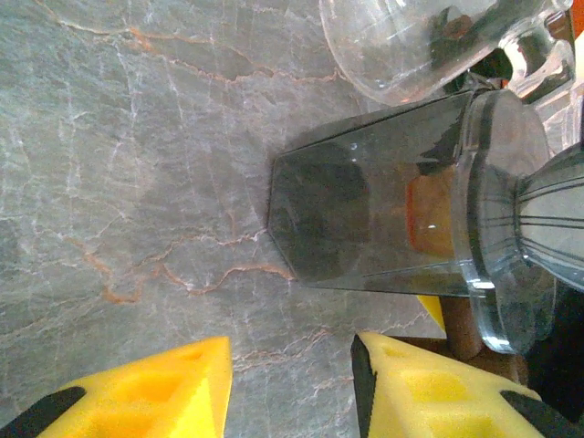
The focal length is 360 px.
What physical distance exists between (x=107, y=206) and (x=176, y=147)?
38 mm

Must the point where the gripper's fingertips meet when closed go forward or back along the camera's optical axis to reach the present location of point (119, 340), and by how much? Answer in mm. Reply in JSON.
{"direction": "forward", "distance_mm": 38}

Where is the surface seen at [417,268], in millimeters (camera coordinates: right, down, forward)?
(43, 16, 117)

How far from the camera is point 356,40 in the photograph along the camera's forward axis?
0.792 ft

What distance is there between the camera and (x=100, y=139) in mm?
132

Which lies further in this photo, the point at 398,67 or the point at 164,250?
the point at 398,67

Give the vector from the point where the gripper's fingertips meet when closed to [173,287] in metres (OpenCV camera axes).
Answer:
(-0.048, -0.007, 0.053)

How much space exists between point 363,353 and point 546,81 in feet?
0.58

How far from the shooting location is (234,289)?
0.545 feet

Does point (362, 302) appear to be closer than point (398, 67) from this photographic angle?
Yes

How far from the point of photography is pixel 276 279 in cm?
18.3

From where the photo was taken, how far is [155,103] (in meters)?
0.15

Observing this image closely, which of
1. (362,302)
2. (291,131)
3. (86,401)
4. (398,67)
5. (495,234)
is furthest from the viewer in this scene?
(398,67)

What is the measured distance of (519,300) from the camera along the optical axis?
0.369 ft

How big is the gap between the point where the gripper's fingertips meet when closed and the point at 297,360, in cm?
10.4

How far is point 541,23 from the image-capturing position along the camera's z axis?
17.8cm

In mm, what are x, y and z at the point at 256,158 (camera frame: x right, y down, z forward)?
(-15, -31, 179)

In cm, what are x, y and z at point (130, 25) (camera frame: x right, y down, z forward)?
(-6.3, -7.7, 14.1)

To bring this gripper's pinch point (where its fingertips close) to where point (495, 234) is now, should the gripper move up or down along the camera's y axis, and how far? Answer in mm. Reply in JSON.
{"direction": "up", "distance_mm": 30}

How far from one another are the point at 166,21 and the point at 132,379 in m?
0.14

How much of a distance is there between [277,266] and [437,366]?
0.388 feet

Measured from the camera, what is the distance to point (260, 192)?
0.590 feet

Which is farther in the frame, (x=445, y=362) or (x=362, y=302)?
(x=362, y=302)

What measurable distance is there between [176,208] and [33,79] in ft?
0.21

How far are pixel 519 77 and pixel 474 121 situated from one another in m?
0.11

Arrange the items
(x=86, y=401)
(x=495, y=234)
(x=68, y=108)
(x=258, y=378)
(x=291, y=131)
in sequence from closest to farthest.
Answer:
(x=86, y=401)
(x=495, y=234)
(x=68, y=108)
(x=258, y=378)
(x=291, y=131)

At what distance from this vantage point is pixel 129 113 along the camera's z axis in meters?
0.14
